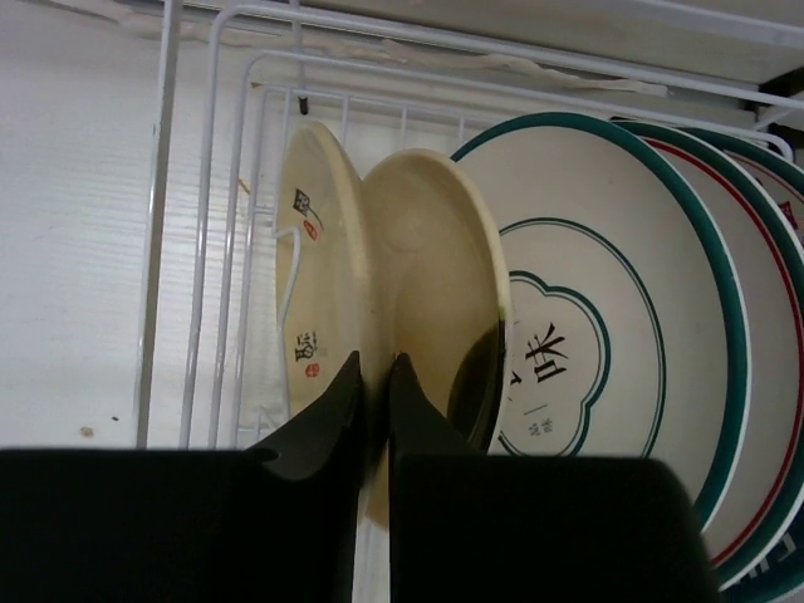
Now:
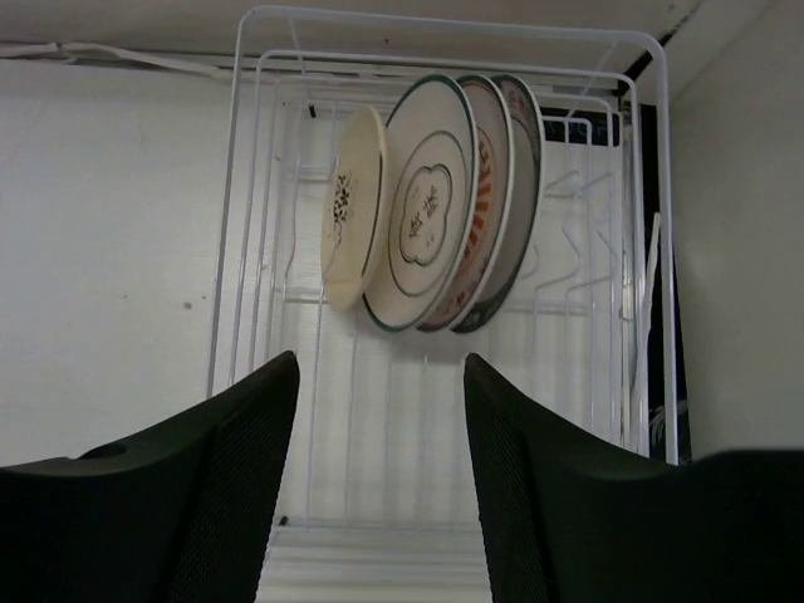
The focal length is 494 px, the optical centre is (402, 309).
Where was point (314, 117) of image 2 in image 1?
[307, 114]
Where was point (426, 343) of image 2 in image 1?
hidden
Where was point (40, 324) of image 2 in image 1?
out of view
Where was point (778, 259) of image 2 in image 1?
out of view
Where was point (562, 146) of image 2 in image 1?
hidden
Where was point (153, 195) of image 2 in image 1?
[19, 236]
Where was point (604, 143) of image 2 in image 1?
hidden
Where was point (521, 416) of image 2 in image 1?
on the gripper
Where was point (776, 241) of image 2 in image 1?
out of view
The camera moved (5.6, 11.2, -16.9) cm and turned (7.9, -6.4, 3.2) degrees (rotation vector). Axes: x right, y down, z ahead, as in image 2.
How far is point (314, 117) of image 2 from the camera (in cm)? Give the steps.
Match in image 1: (307, 114)
Lens distortion: small
With the camera's turn undone = (307, 114) rotated by (-7.9, 6.4, -3.2) degrees = (358, 195)
Disparity in y = 195 - 117 = 78 px
Pixels from centre = 195 - 309 = -114 px
Depth = (focal length · move down - pixels from centre · move ahead) / disparity = (494 · 11.2 - (-114) · (-16.9)) / 78 = (5532.8 - 1926.6) / 78 = 3606.2 / 78 = 46.2 cm
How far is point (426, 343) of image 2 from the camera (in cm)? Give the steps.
Match in image 1: hidden, so can't triangulate
Estimated depth ≈ 43.5 cm
